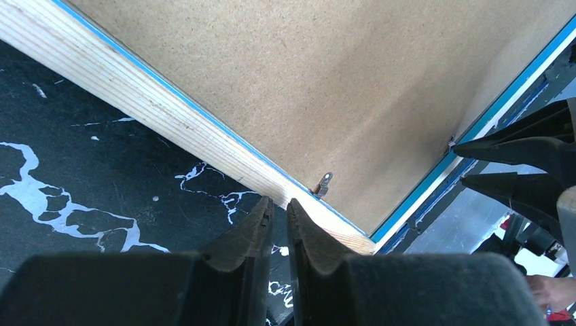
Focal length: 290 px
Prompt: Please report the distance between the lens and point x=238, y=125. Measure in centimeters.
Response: 12.6 centimeters.

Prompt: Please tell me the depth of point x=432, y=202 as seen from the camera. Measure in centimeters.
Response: Somewhere near 34.0 centimeters.

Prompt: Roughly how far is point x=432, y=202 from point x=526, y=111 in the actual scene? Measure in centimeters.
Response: About 16.4 centimeters, straight-line.

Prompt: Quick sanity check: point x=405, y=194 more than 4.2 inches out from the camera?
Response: Yep

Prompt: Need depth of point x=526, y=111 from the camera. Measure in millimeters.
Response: Approximately 353 millimeters.

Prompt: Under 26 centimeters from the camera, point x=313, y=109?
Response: Yep

